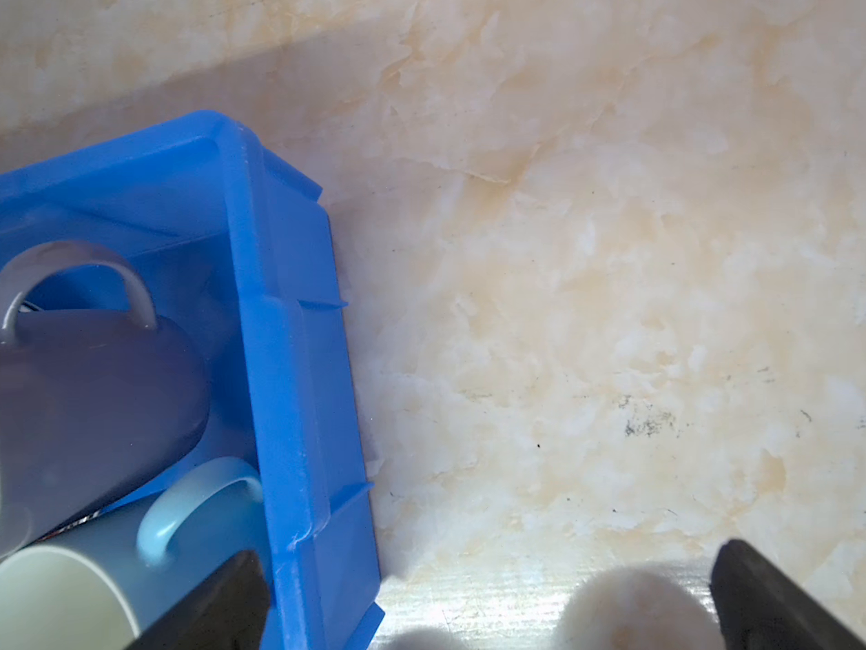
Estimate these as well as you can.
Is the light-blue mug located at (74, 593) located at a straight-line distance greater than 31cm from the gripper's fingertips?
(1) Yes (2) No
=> 2
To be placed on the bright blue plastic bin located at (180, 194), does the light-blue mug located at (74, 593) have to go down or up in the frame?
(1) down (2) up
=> 2
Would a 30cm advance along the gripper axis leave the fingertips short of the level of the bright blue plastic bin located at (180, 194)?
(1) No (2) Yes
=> 1
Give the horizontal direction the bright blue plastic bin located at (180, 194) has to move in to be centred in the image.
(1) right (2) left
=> 1
